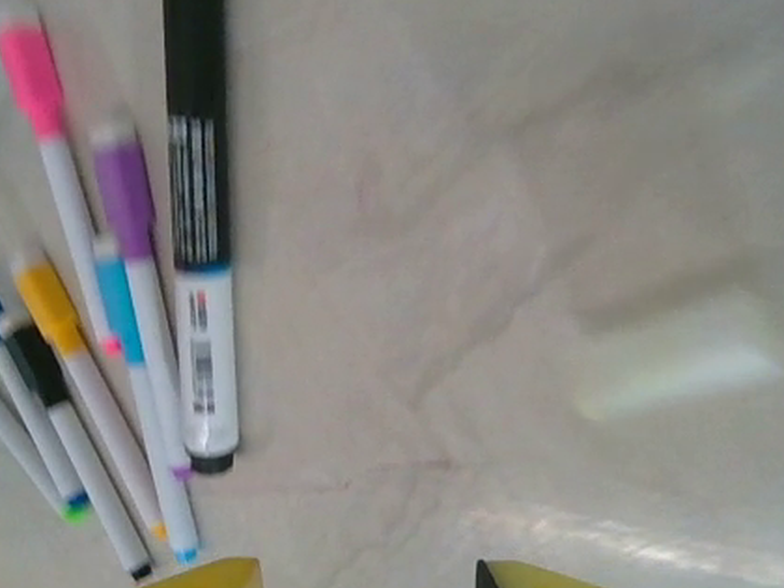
[request] If the picture loses rows of pixels from its top, does the purple cap @ (x=120, y=172) outlast the pink cap @ (x=21, y=38)?
[reply] yes
[request] Picture a shutter sliding down over the image from the top. Which gets covered first: the pink cap @ (x=21, y=38) or the purple cap @ (x=120, y=172)?
[reply] the pink cap
